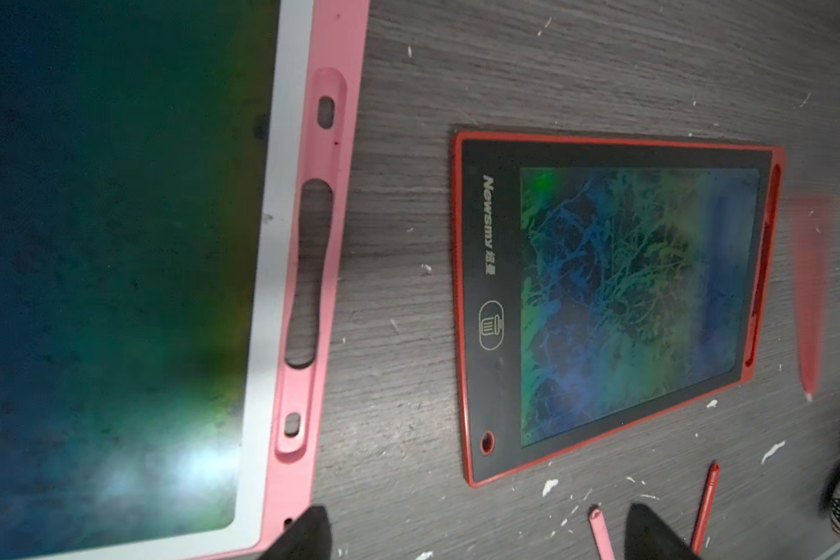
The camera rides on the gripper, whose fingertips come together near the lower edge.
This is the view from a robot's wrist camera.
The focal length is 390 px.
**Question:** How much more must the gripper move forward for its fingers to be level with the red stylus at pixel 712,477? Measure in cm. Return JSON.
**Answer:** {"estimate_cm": 13.5}

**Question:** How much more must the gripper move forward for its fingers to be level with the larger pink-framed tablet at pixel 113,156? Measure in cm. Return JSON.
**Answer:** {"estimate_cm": 4.6}

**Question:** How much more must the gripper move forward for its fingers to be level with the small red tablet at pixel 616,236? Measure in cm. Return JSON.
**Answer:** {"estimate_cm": 12.1}

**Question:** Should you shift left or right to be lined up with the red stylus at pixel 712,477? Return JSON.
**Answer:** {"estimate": "right"}

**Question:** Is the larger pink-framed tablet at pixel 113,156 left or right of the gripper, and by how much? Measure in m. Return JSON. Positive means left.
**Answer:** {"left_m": 0.092}

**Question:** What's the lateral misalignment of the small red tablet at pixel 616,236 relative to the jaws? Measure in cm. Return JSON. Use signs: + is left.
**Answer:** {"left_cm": -7.3}

